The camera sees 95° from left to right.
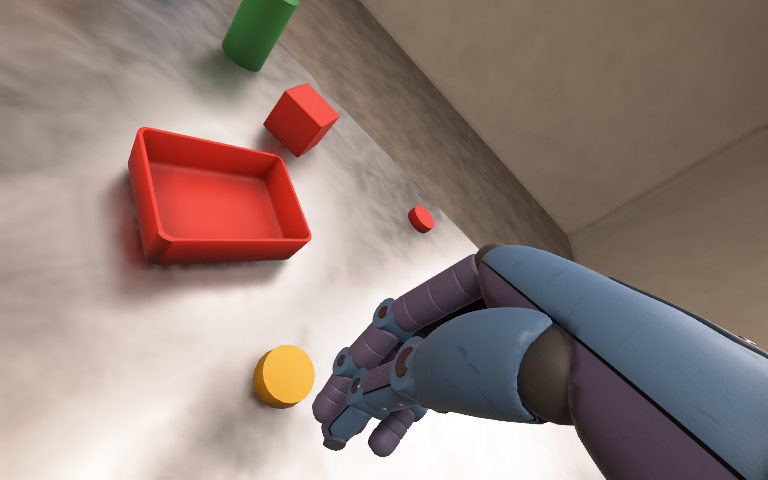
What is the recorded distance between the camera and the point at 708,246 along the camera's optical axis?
3.315m

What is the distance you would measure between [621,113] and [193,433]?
520.0cm

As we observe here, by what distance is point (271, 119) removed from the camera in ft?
1.206

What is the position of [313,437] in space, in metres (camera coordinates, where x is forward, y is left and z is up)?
(0.233, 0.047, -0.132)

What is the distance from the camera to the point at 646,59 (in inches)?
151.58

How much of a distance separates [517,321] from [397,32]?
5040 millimetres

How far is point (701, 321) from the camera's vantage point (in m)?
0.072

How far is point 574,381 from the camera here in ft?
0.232

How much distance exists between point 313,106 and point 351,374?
293mm

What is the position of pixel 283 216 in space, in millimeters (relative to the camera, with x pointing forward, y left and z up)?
(305, 87, 20)

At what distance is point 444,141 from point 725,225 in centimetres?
278.8

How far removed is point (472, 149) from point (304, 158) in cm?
403.9

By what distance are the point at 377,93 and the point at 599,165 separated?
10.602 feet

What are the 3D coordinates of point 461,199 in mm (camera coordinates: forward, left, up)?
(3015, -667, 349)

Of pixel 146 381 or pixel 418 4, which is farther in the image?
pixel 418 4

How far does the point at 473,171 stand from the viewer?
3.694 metres

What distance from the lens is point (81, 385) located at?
17.1 centimetres

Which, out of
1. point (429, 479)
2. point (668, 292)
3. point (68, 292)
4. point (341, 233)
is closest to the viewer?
point (68, 292)

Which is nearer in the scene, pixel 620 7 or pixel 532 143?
pixel 620 7

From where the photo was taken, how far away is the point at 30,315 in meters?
0.172

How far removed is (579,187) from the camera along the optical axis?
15.546ft

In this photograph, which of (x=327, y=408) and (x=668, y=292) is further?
(x=668, y=292)

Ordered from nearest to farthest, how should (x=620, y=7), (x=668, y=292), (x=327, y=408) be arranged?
(x=327, y=408)
(x=668, y=292)
(x=620, y=7)
